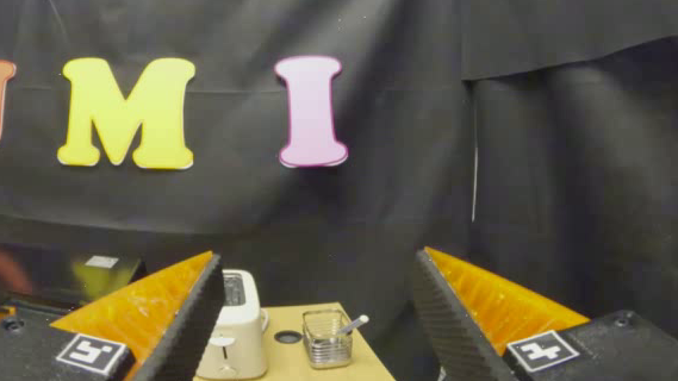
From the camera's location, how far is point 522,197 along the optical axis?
32.16 inches

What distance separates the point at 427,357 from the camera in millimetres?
1142

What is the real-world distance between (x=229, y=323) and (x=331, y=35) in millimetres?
788

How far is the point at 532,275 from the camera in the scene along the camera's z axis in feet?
2.595

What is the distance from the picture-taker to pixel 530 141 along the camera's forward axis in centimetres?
77.4

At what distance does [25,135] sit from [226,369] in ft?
2.578

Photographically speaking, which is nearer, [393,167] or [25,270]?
[25,270]

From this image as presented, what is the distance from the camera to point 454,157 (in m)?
1.001

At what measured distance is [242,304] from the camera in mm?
604

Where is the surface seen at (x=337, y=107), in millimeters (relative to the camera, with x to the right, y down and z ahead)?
(-2, -233, 932)

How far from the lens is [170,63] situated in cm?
83.5

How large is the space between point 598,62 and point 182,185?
0.968 meters

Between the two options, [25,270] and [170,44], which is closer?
[25,270]

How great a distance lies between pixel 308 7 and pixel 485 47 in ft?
1.565

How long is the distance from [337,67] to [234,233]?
551mm

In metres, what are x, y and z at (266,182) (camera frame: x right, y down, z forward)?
(-0.179, -0.019, 0.940)

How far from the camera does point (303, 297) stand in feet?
3.354

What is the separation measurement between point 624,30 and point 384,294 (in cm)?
92.9

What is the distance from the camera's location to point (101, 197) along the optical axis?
835mm

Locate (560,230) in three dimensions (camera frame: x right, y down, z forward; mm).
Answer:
(464, 120, 712)

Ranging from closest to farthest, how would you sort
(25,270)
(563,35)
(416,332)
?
(25,270) < (563,35) < (416,332)

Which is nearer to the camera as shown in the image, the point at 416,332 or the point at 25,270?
the point at 25,270

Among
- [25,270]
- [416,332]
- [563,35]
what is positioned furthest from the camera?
[416,332]
